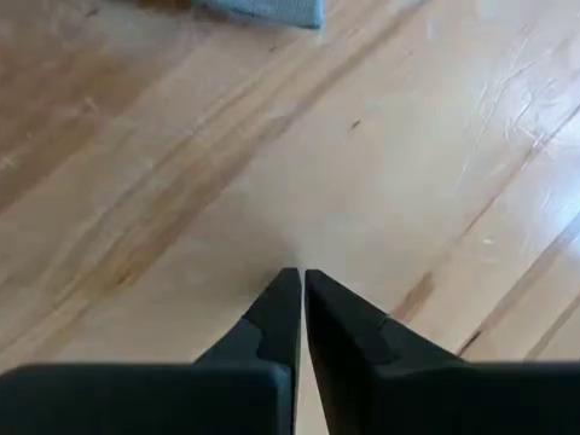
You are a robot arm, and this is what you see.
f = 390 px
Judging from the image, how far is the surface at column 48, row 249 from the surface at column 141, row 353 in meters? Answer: ~0.033 meters
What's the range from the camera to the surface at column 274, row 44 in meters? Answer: ~0.090 meters
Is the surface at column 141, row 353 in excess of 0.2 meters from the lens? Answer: nope
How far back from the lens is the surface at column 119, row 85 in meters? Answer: ~0.076 meters
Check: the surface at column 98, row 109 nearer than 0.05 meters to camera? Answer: nope
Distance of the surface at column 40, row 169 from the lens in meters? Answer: ~0.073 meters
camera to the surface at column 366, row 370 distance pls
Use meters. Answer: ~0.061 meters
